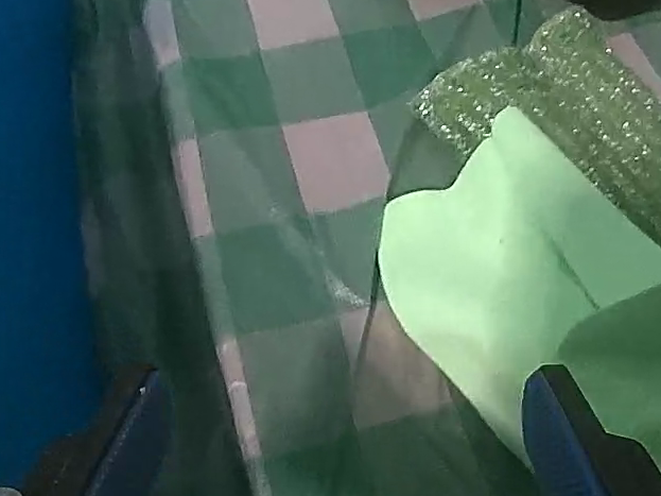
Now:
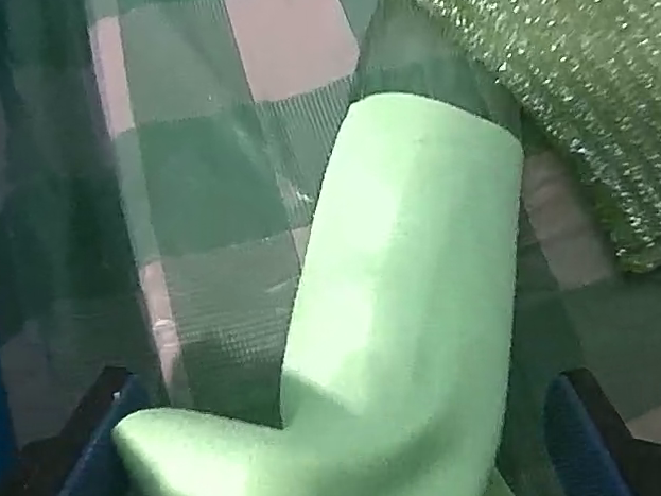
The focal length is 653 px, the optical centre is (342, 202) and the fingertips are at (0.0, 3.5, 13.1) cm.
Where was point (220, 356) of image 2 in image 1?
[282, 412]
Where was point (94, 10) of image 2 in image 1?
[176, 133]
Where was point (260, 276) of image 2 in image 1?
[313, 351]
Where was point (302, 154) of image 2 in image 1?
[346, 256]
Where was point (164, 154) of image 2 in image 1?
[237, 253]
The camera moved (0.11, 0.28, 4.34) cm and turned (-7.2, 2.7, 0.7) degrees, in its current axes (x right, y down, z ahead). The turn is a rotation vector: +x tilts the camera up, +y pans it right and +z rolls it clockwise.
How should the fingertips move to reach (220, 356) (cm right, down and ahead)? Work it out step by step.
In image 1: (282, 412)
Lens distortion: small
Without the rotation = (282, 412) rotated by (7.2, -2.7, -0.7) degrees = (255, 326)
Shift in x = 255 - 220 = 35 px
Pixels from centre = 255 - 342 = -87 px
Depth = (focal length * move right - pixels from centre * move ahead) / shift = (653 * 0.11 - (-87) * 4.34) / 35 = (71.83 - (-377.58)) / 35 = 449.41 / 35 = 12.8 cm
Right of the camera = (x - centre x) * depth / focal length = (220 - 342) * 12.8 / 653 = -2.4 cm
Down from the camera = (y - centre y) * depth / focal length = (356 - 202) * 12.8 / 653 = 3.0 cm
From the fingertips = (right, down, depth) - fingertips = (-2.4, 3.0, 12.8) - (0.0, 3.5, 13.1) = (-2.4, -0.5, -0.3) cm
Would the fingertips close on that exact spot? maybe
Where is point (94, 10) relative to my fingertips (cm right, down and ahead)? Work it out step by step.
In image 1: (176, 133)
Lens distortion: too large to triangulate
Depth by eye ~ 16.1 cm
Right of the camera ~ -6.6 cm
Down from the camera ~ -5.2 cm
From the fingertips = (right, down, depth) - fingertips = (-6.6, -5.2, 16.1) - (0.0, 3.5, 13.1) = (-6.6, -8.7, 3.0) cm
Would the fingertips close on that exact spot? no
